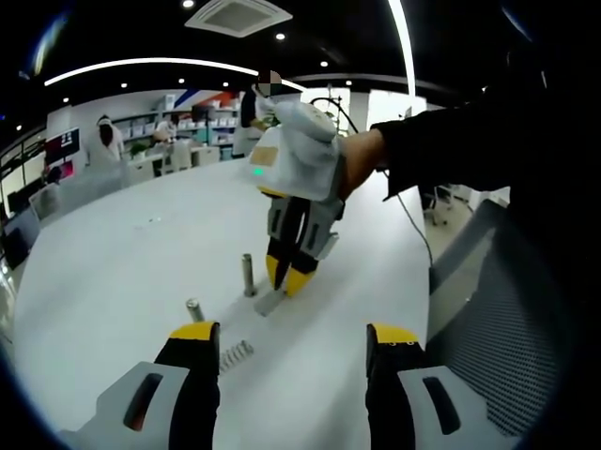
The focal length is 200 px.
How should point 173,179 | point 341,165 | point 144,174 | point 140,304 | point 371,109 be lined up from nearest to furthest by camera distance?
point 341,165
point 140,304
point 173,179
point 144,174
point 371,109

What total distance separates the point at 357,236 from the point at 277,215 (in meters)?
0.219

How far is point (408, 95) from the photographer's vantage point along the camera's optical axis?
136.64 inches

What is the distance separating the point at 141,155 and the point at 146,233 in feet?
9.506

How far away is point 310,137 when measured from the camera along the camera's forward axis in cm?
11.9

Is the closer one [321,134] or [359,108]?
[321,134]

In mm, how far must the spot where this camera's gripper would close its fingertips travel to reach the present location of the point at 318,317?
105

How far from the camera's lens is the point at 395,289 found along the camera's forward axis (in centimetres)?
25.4

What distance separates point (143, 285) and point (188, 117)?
182.44 inches

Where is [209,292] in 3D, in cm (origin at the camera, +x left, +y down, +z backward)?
(11.6, 7.8, -23.2)

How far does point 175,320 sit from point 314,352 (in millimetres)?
160

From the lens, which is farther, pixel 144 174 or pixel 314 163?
pixel 144 174

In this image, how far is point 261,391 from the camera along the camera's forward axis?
0.129 meters

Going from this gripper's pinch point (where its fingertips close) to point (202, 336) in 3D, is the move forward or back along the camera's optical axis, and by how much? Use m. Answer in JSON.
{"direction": "back", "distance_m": 0.034}

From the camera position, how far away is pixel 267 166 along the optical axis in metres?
0.133

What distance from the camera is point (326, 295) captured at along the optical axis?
0.243 m

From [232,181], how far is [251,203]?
0.285 m

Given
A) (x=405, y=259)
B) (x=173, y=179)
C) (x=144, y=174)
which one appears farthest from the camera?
(x=144, y=174)

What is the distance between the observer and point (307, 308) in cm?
22.2

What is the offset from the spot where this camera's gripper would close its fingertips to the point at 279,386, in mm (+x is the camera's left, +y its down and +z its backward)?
(21, 76, -19)

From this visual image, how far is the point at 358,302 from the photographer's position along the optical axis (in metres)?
0.233

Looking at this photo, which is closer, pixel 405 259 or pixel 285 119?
pixel 285 119

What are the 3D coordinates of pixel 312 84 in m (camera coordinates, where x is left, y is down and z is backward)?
(-0.366, -4.161, -4.486)

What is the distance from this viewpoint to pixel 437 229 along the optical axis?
2423 millimetres

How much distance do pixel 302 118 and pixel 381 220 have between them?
1.353 ft

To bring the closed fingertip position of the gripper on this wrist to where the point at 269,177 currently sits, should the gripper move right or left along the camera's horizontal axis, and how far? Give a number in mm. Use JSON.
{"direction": "left", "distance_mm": 24}

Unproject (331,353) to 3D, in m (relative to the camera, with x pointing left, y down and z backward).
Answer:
(-0.031, 0.120, -0.168)
